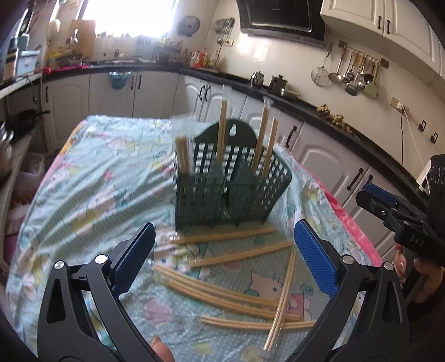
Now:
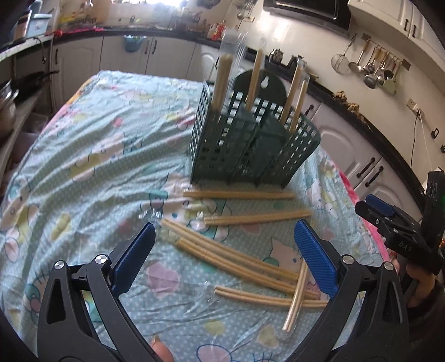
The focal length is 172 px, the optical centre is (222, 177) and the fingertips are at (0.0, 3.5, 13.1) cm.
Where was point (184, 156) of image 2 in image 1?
[169, 205]
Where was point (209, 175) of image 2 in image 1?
[191, 223]
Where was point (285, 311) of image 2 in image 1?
[267, 333]
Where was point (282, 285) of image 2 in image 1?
[263, 312]
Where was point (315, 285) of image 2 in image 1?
[297, 308]
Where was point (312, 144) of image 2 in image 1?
[284, 182]
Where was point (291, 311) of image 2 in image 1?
[271, 333]
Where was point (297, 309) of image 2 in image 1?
[277, 331]
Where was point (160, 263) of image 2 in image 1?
[155, 300]
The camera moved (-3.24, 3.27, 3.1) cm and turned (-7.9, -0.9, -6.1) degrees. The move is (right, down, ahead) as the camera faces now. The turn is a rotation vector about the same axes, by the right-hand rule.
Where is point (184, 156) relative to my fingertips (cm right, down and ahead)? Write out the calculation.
Same point in image 1: (169, 205)
Lens distortion: too large to triangulate
Depth by eye: about 27.0 cm
Right of the camera = (x - centre x) * depth / focal length = (184 - 222) * 27.0 / 172 = -6.0 cm
Down from the camera = (y - centre y) * depth / focal length = (156 - 177) * 27.0 / 172 = -3.3 cm
From the fingertips = (right, down, depth) - fingertips = (-6.0, -3.3, 27.0) - (0.0, 3.5, 13.1) = (-6.0, -6.8, 13.9) cm
Between the fingers? no
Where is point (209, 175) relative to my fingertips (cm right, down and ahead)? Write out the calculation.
Same point in image 1: (191, 223)
Lens distortion: small
Without the rotation = (191, 223) rotated by (7.9, 0.9, 6.1) degrees = (191, 195)
Parallax in y = 195 - 175 = 20 px
Pixels from centre = 195 - 177 = 18 px
Depth = (focal length * move down - pixels from centre * move ahead) / parallax = (172 * 3.27 - 18 * 3.1) / 20 = (562.44 - 55.8) / 20 = 506.64 / 20 = 25.3 cm
Right of the camera = (x - centre x) * depth / focal length = (209 - 222) * 25.3 / 172 = -1.9 cm
Down from the camera = (y - centre y) * depth / focal length = (175 - 177) * 25.3 / 172 = -0.3 cm
From the fingertips = (right, down, depth) - fingertips = (-1.9, -0.3, 25.3) - (0.0, 3.5, 13.1) = (-1.9, -3.8, 12.2) cm
Between the fingers? no
